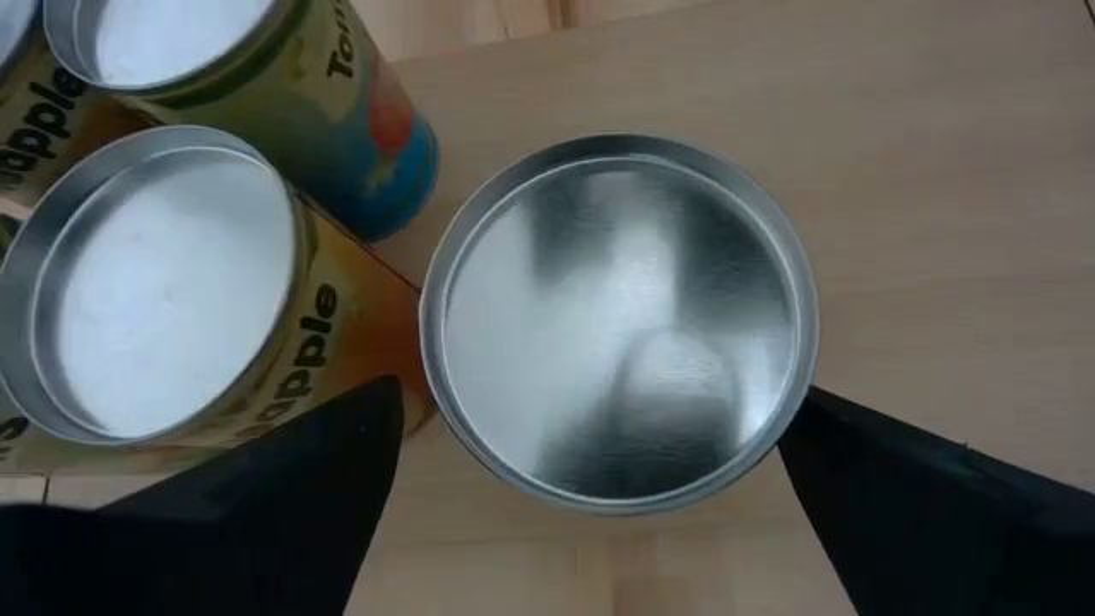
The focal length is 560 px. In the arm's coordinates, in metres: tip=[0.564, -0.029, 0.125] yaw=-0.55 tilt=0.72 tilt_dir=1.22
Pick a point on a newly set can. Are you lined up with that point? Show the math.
Newly set can: pixel (620, 322)
Going straight down, the gripper lands at: (602, 410)
Offset right in the picture ≈ 0.004 m
Offset up in the picture ≈ 0.012 m
Picture right, in the arm's axes = (cos(yaw), sin(yaw)) = (cos(-0.55), sin(-0.55)) = (0.853, -0.523)
Picture up, in the arm's axes = (-sin(yaw), cos(yaw)) = (0.523, 0.853)
Move = offset right * picture right + offset up * picture up = 0.004 * (0.853, -0.523) + 0.012 * (0.523, 0.853) = (0.010, 0.008) m
Goal = tip + move = (0.564, -0.029) + (0.010, 0.008) = (0.574, -0.021) m
Length of the move = sqrt(0.010^2 + 0.008^2) = 0.013 m
Lined up (within 0.02 m)? 0.013 < 0.02, so yes
